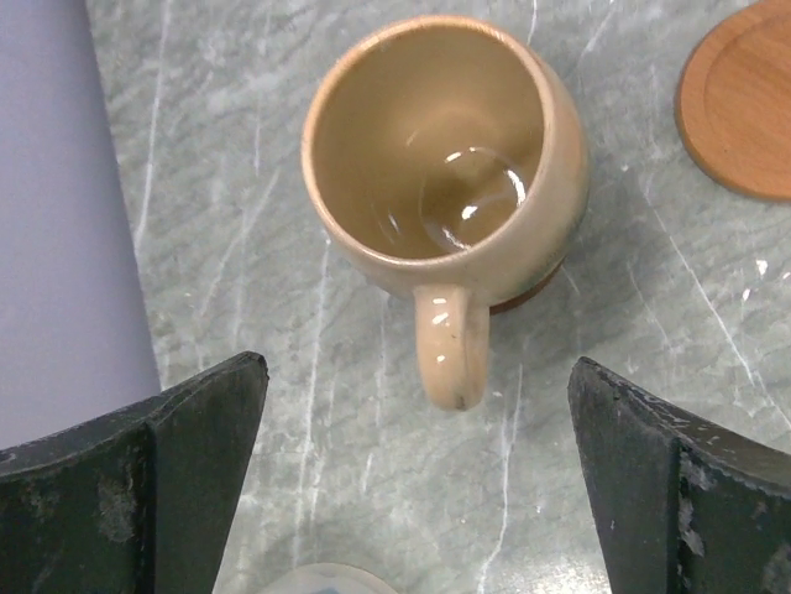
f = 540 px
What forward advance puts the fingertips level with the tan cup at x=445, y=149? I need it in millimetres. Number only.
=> 132
